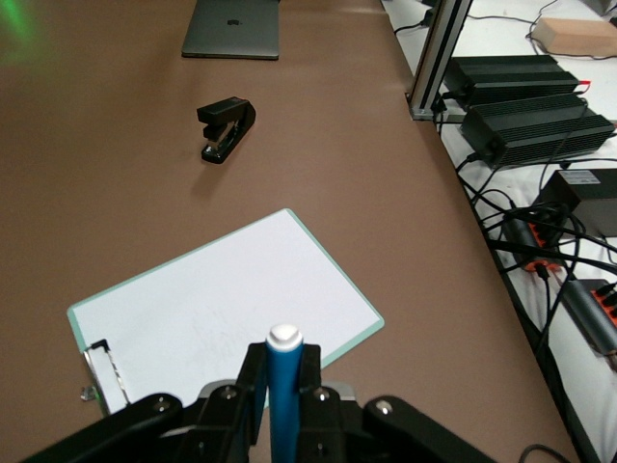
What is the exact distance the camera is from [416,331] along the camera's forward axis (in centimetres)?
45.1

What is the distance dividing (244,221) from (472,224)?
344mm

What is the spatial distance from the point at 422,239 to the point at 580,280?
20.9 centimetres

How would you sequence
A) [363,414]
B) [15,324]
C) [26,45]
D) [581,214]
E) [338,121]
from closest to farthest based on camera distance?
1. [363,414]
2. [15,324]
3. [581,214]
4. [338,121]
5. [26,45]

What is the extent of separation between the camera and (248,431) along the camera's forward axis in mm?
120

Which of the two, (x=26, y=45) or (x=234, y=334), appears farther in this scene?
(x=26, y=45)

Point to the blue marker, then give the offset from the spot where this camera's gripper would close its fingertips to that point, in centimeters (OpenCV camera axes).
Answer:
(283, 387), offset (0.0, 0.2, -1.5)

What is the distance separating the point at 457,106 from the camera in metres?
0.778

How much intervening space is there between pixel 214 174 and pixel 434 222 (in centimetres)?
34.9

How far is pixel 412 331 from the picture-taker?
45.1 cm

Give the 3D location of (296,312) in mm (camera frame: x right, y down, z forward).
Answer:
(-17, 95, 452)

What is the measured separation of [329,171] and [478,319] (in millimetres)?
315

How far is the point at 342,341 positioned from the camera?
43.3 cm

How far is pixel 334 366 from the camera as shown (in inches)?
16.40

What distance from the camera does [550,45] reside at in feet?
3.182

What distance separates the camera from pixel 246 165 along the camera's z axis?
23.98 inches

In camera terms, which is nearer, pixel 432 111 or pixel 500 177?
pixel 500 177

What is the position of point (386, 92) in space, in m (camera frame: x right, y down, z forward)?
(0.158, -0.297, 0.782)
